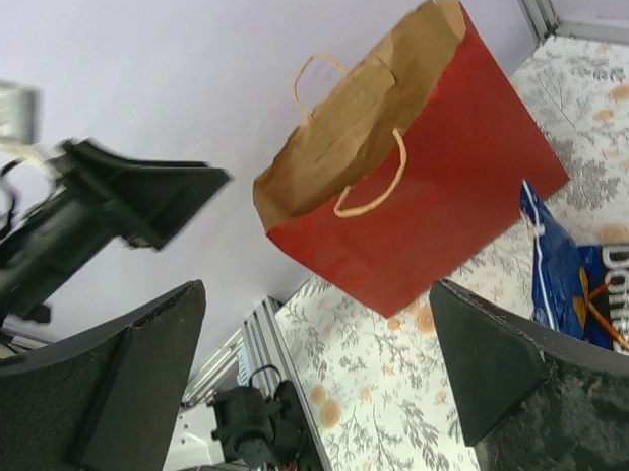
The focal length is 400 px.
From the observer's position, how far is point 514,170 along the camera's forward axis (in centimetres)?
46.4

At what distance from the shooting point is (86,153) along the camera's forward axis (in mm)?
283

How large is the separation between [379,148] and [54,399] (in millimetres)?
524

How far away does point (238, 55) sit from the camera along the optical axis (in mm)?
576

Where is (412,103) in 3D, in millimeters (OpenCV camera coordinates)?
(127, -173, 517)

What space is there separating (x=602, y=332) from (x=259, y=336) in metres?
0.570

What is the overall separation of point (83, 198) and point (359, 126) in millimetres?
348

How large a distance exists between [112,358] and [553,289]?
1.121 ft

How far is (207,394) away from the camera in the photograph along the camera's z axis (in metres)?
0.822

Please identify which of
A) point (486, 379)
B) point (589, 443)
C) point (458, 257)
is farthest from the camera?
point (458, 257)

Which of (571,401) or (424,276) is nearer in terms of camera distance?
(571,401)

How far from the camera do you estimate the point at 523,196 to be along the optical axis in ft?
1.360

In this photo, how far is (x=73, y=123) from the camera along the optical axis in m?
0.552

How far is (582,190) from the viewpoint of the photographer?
49.3 cm

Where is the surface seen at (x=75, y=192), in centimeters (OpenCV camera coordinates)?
(-18.2, -3.3, 30.3)

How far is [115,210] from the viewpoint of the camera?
29.3 cm

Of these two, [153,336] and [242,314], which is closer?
[153,336]

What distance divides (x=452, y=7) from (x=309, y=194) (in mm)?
284

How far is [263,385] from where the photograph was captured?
0.707 metres

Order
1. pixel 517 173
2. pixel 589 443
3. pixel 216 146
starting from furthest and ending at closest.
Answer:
1. pixel 216 146
2. pixel 517 173
3. pixel 589 443

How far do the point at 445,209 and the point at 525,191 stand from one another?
0.088m

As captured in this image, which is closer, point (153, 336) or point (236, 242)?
point (153, 336)

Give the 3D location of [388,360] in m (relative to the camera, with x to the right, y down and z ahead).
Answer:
(0.105, 0.178, 0.561)
